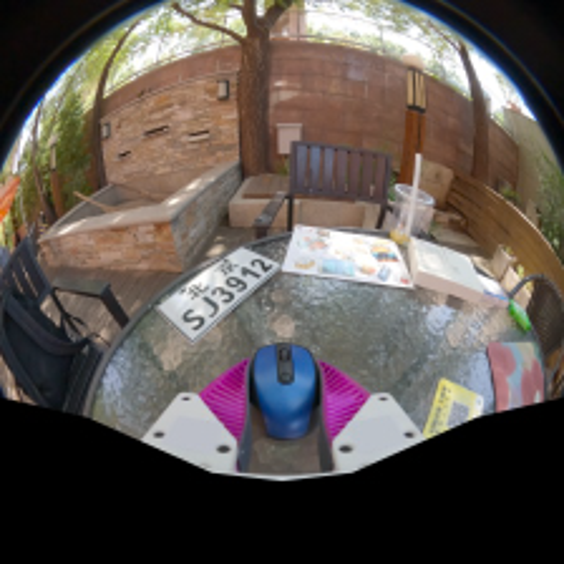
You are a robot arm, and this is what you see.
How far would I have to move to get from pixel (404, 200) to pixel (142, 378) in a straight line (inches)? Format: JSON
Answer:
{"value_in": 19.1}
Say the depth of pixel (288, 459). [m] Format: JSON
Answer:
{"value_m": 0.138}
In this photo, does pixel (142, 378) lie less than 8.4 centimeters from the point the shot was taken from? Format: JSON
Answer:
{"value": false}
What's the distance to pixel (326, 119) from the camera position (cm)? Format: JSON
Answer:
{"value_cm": 235.4}
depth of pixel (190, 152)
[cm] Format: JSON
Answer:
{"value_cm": 251.0}
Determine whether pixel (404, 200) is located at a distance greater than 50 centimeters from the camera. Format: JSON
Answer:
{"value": false}
